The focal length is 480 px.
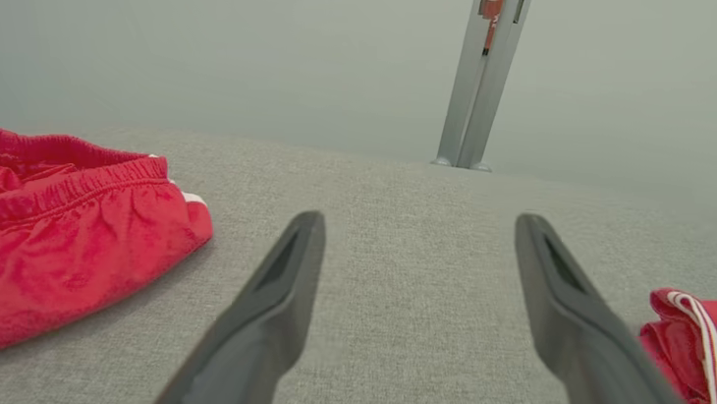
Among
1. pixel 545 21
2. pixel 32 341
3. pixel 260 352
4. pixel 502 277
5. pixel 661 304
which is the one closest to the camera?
pixel 260 352

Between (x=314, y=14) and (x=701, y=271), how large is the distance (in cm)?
54.8

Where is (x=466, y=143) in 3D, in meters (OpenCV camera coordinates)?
(0.173, -0.095, 0.756)

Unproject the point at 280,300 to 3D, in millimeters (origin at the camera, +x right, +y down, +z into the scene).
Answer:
(-13, 16, 80)

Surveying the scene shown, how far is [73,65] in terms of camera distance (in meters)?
0.702

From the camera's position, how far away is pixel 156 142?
1.368ft

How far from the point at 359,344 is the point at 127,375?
10.5 cm

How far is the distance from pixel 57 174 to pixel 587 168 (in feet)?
2.404

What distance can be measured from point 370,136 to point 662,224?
44.3 cm

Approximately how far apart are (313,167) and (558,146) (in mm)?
503

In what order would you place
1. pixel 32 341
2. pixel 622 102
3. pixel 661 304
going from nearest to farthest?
pixel 32 341 → pixel 661 304 → pixel 622 102

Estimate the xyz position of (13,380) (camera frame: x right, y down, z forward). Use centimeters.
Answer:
(-14.5, 7.5, 21.0)

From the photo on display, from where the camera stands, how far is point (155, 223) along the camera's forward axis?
0.260 m

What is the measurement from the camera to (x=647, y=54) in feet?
2.199

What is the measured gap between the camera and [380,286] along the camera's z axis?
28.0 centimetres

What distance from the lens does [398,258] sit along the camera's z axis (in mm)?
305

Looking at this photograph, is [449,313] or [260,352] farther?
[449,313]

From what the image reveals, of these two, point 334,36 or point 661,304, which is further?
point 334,36

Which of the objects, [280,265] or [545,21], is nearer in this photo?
[280,265]

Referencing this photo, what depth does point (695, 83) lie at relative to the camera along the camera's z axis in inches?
27.12

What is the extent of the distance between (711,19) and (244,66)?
0.679m

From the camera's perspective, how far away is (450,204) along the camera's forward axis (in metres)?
0.376

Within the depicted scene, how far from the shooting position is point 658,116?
719 millimetres
